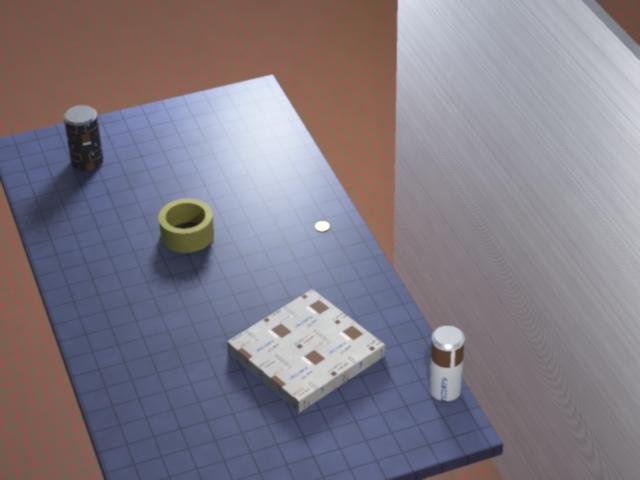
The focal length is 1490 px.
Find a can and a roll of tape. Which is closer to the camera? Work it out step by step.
Can: pixel (446, 363), depth: about 243.9 cm
Roll of tape: pixel (190, 235), depth: about 277.6 cm
Compare the depths: 243.9 < 277.6
Closer: can
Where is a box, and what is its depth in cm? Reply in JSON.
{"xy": [305, 350], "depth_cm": 256.1}
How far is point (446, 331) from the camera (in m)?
2.440
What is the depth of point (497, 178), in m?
2.964
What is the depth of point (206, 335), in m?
2.635
